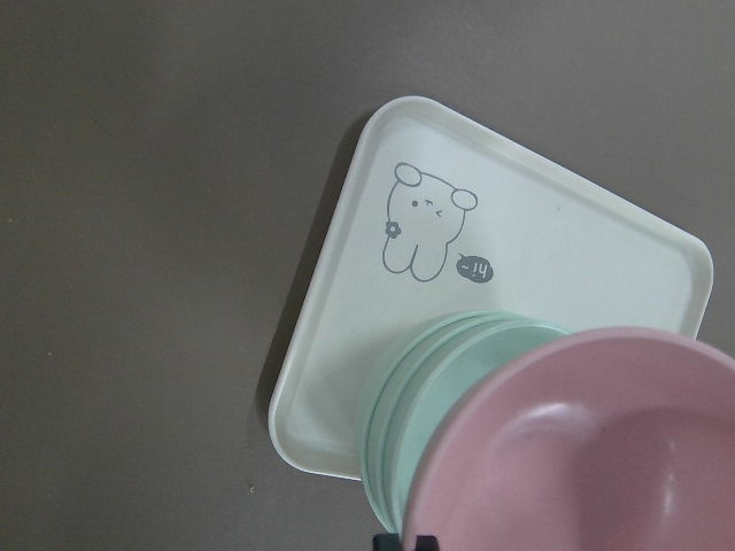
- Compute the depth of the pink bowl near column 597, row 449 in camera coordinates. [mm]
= 217
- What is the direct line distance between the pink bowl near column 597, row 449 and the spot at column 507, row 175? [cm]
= 18.2
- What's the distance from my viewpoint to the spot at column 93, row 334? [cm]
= 26.0
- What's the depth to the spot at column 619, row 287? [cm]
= 38.7
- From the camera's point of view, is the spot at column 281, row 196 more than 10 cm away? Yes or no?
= yes
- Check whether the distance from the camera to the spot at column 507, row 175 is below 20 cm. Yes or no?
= no
